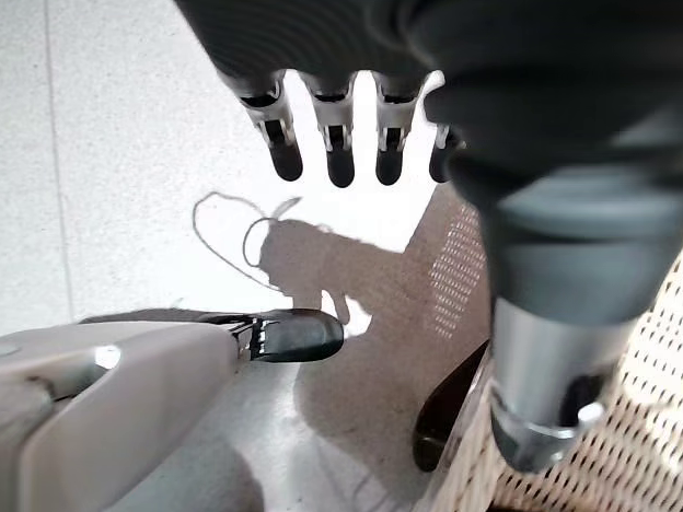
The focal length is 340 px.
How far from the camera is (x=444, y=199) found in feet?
1.756

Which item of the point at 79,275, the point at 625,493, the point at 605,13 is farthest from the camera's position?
the point at 79,275

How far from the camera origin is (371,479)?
1.505ft

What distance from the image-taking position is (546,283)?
0.064 meters

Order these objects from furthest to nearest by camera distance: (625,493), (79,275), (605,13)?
(79,275)
(625,493)
(605,13)

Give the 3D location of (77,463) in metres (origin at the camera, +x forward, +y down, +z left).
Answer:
(0.152, 0.094, 0.119)

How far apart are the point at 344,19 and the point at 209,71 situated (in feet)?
1.816

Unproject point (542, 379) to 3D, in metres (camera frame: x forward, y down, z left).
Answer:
(0.076, 0.028, -0.045)

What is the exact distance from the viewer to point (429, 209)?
53.1cm

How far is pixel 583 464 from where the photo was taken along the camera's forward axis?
0.268 meters

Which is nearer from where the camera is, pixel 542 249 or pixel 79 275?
pixel 542 249

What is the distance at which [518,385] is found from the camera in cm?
8.1

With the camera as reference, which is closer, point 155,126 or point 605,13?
point 605,13

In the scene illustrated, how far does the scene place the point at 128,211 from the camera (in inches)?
18.95

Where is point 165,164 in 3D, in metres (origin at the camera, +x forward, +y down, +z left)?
(0.498, -0.128, 0.248)

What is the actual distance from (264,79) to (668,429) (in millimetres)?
384

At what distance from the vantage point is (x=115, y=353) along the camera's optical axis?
7.14 inches

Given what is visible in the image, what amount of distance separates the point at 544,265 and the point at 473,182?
20mm

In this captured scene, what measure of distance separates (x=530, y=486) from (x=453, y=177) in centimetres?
31.1

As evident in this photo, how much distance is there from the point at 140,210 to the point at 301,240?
223 millimetres

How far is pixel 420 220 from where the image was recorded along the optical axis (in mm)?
527

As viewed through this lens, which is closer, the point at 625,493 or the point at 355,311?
the point at 625,493

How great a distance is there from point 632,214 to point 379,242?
0.463 m
